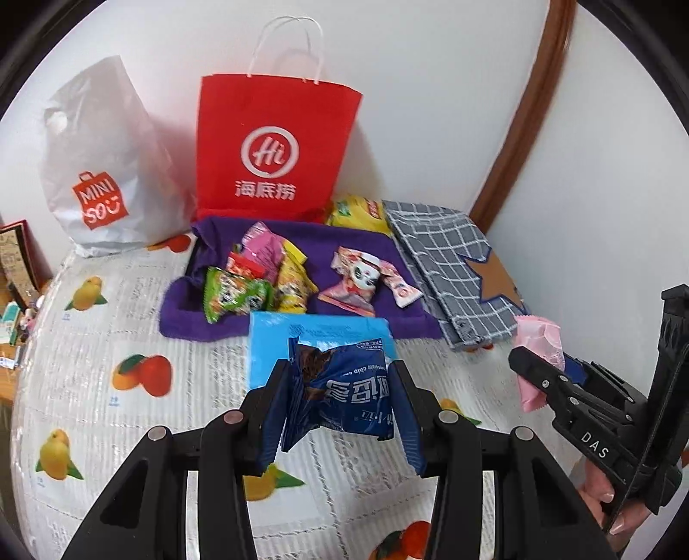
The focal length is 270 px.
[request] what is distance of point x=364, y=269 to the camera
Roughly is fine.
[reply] About 34 centimeters.
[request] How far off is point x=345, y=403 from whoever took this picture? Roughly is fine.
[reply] About 11 centimeters.
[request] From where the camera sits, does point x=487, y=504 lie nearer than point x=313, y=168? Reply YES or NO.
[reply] YES.
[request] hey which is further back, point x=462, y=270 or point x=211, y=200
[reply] Point x=462, y=270.
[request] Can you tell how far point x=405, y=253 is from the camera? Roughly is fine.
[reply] About 49 centimeters.
